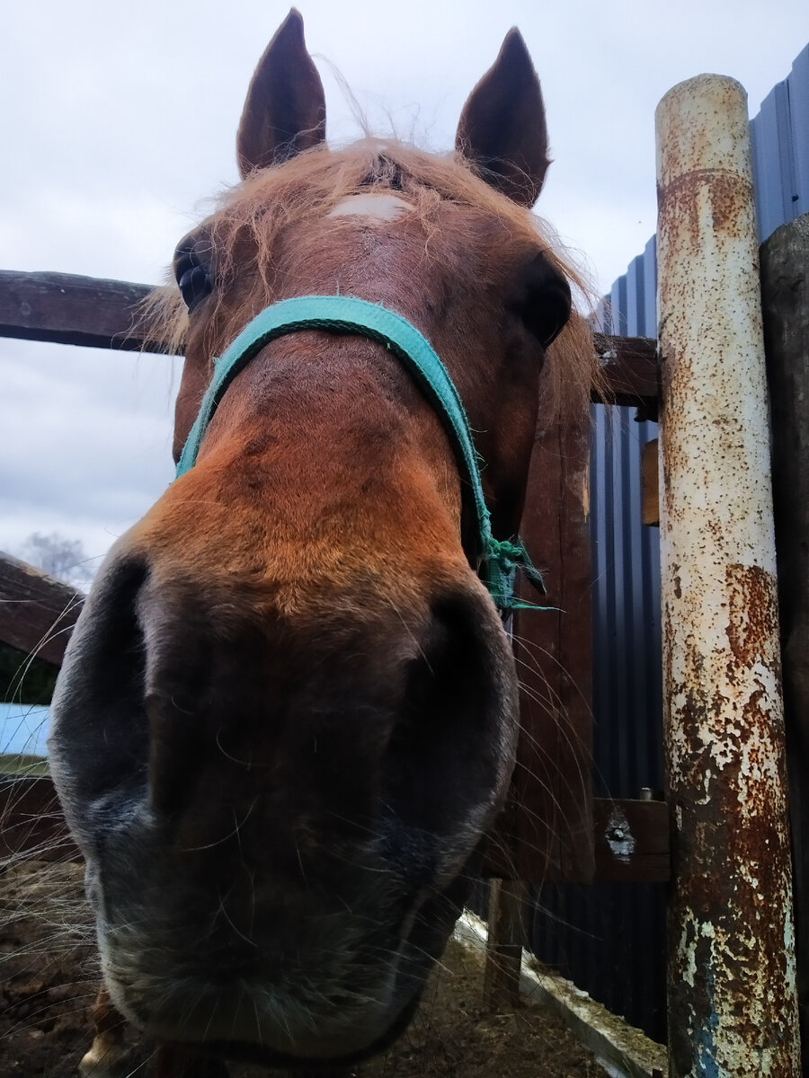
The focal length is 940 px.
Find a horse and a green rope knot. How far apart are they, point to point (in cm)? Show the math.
Horse: pixel (322, 576), depth: about 47.9 cm
Green rope knot: pixel (507, 572), depth: about 76.8 cm
Gap in the image plane: about 12.7 cm
Depth gap = 76.8 - 47.9 = 28.9 cm
Straight-line distance = sqrt(gap in the image plane^2 + depth gap^2) = sqrt(12.7^2 + 28.9^2) = 31.6 cm
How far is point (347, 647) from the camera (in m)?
0.469
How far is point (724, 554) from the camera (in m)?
0.850
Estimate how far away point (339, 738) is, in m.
0.460
